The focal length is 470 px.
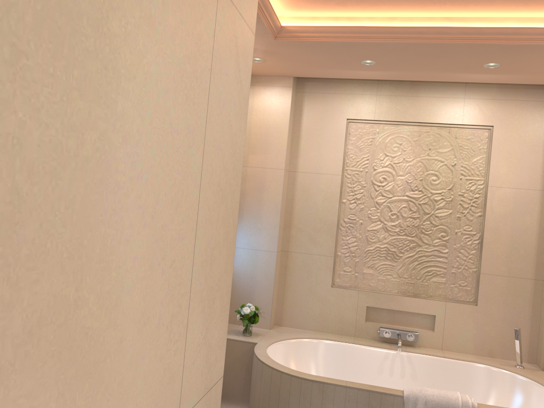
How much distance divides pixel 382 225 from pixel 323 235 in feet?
1.49

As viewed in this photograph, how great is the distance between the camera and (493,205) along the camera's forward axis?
135 inches

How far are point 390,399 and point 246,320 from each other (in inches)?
46.6

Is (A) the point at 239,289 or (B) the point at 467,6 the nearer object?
(B) the point at 467,6

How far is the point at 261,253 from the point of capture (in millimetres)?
3657

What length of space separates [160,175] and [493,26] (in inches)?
105

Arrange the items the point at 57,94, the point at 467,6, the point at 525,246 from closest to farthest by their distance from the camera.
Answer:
the point at 57,94
the point at 467,6
the point at 525,246

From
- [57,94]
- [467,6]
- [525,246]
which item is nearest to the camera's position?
[57,94]

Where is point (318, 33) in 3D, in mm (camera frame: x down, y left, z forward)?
(-1014, -277, 2806)

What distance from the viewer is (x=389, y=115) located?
142 inches

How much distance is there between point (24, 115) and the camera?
0.34 m

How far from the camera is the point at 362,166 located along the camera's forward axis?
12.1 ft

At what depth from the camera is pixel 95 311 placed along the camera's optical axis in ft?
1.46

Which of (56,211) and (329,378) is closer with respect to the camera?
(56,211)

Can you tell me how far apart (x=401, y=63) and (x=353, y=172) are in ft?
3.05

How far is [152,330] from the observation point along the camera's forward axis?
57 cm

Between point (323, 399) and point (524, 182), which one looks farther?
point (524, 182)

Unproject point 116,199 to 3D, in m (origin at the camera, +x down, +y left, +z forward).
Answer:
(0.00, 0.15, 0.46)

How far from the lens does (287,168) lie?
12.2 feet

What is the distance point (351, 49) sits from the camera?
2.91m

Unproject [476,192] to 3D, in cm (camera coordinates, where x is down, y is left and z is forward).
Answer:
(-8, -152, 349)

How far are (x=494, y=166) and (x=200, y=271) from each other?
3263mm

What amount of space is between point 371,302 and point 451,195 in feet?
3.32
